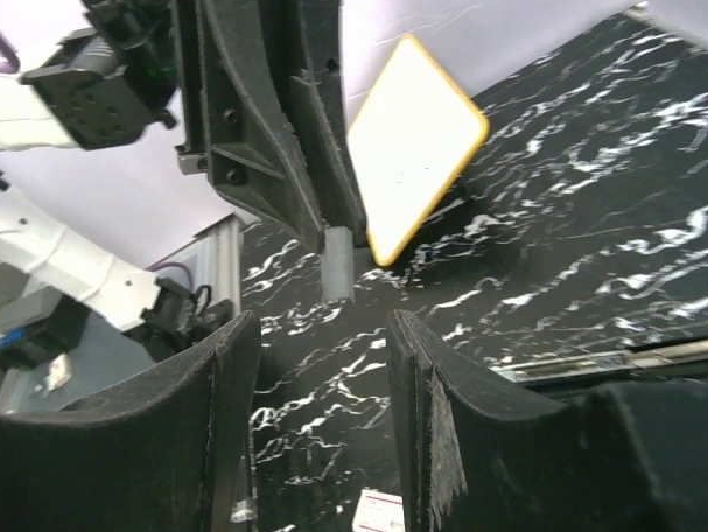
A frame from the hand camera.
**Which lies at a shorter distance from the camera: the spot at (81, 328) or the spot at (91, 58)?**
the spot at (91, 58)

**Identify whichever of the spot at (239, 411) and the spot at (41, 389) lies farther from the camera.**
the spot at (41, 389)

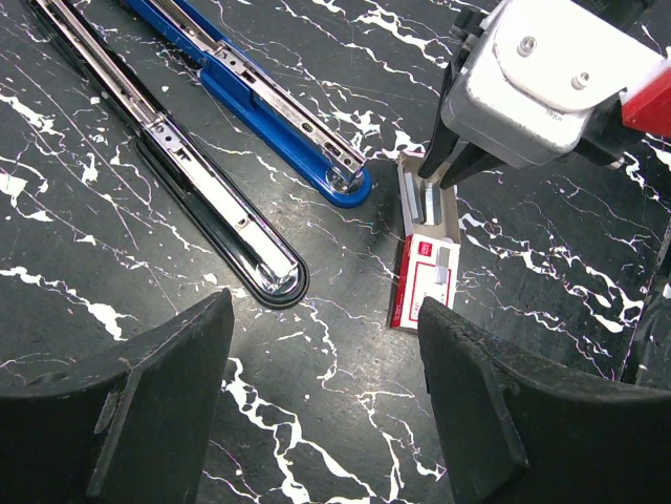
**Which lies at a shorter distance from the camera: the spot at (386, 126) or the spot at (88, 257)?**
the spot at (88, 257)

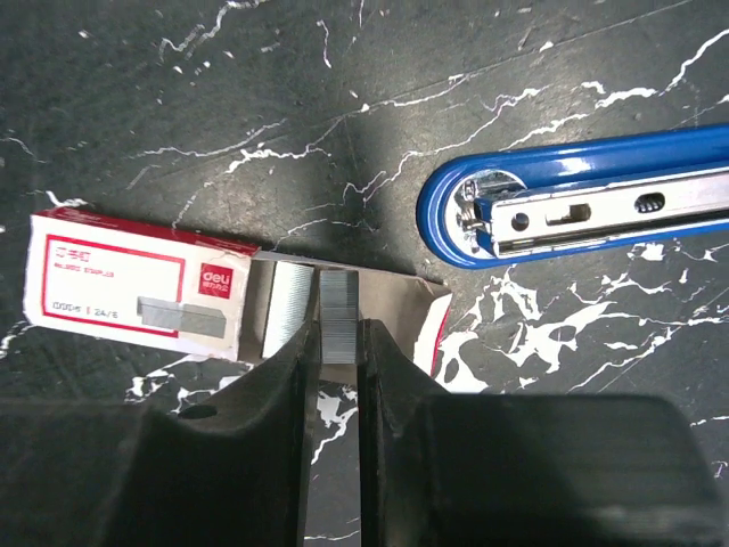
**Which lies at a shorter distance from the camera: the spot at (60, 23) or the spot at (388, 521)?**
the spot at (388, 521)

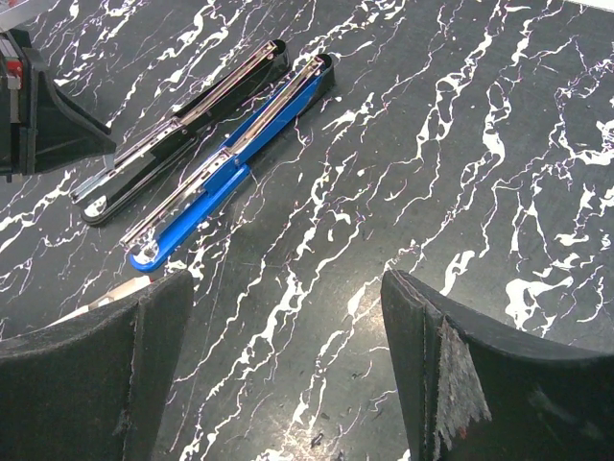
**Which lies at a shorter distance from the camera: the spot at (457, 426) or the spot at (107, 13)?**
the spot at (457, 426)

